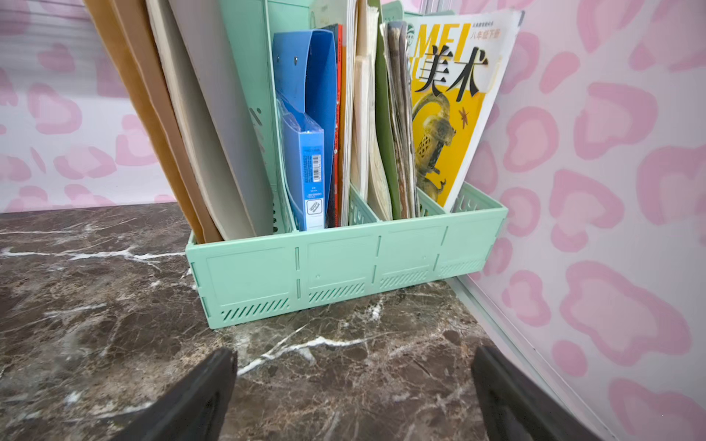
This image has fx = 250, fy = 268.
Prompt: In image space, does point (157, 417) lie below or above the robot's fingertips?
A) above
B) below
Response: B

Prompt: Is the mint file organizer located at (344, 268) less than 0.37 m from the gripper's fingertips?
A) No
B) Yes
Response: B

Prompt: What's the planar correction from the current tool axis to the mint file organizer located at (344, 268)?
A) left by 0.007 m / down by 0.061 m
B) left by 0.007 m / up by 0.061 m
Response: A

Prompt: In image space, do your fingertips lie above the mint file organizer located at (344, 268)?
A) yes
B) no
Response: B

